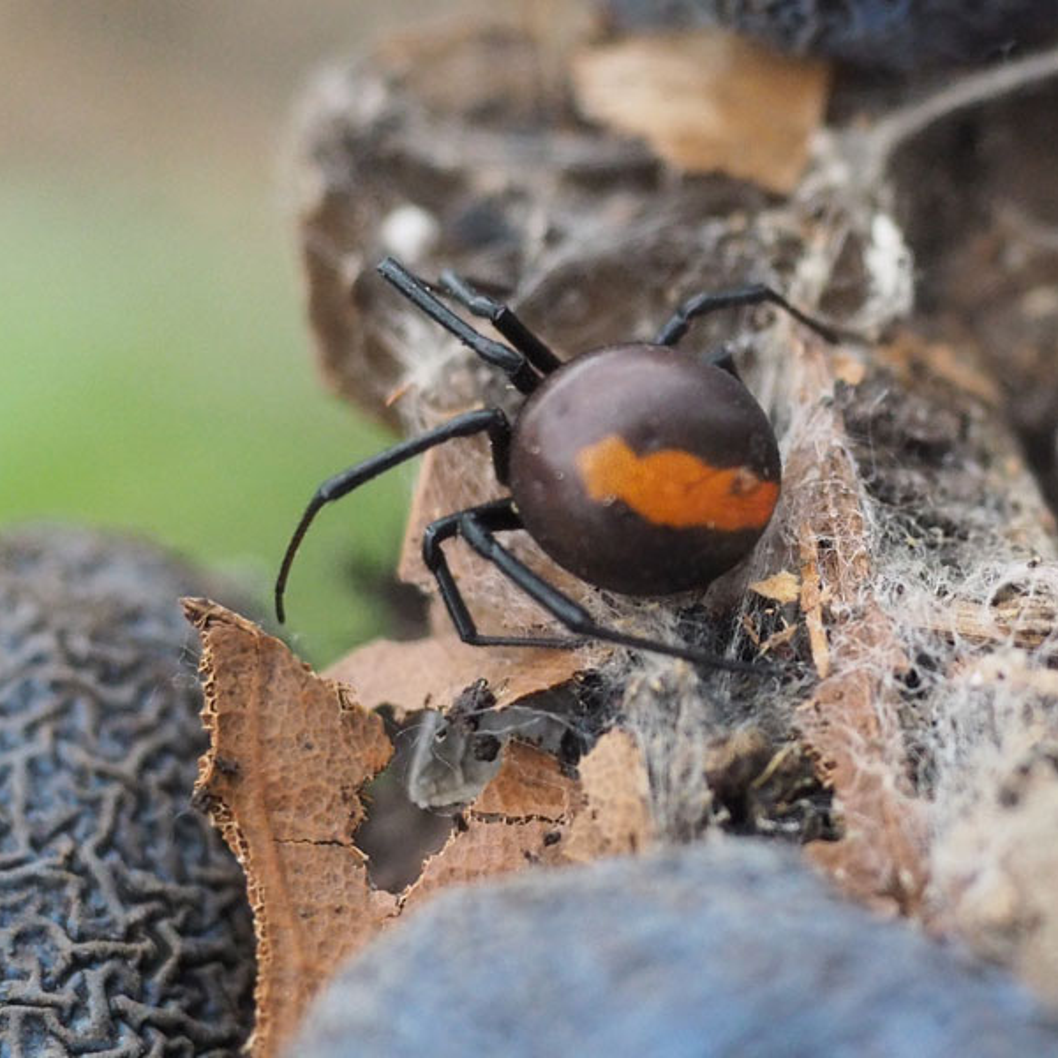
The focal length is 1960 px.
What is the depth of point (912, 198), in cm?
10.9
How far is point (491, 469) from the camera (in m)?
0.097
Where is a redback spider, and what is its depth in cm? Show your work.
Location: (598, 464)
Edge pixels: (312, 496), (778, 464)
Size in the image = sqrt((778 - 312)^2 + (496 - 464)^2) = 467 px
Actual size: about 2.1 cm
Distance from the camera = focal length * actual size / size in the image = 1960 * 2.1 / 467 = 8.8 cm
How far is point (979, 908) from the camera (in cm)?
6.9
